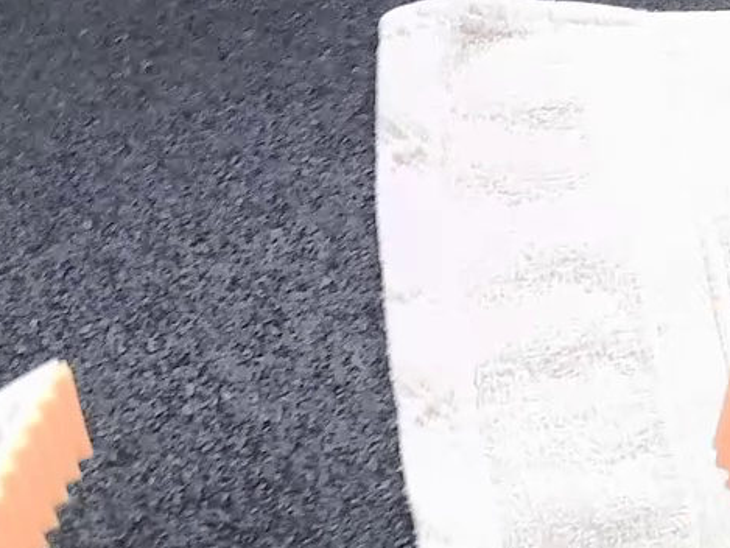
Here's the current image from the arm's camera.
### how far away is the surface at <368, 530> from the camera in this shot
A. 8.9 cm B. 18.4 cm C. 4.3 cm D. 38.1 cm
B.

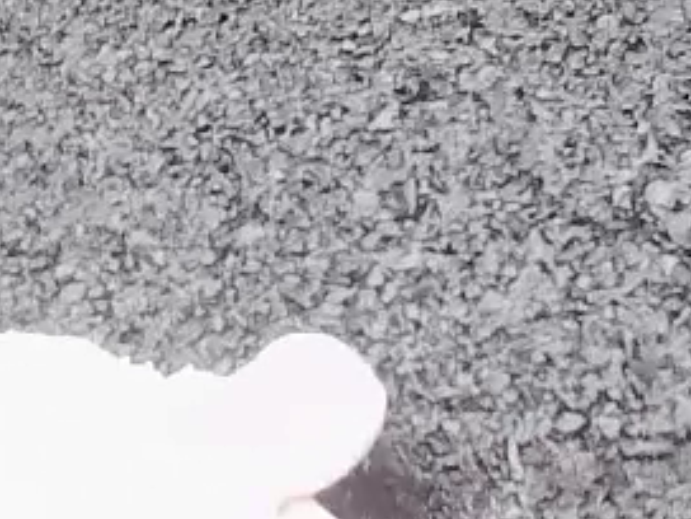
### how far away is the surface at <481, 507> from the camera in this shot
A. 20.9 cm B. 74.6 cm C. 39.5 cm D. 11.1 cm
D.

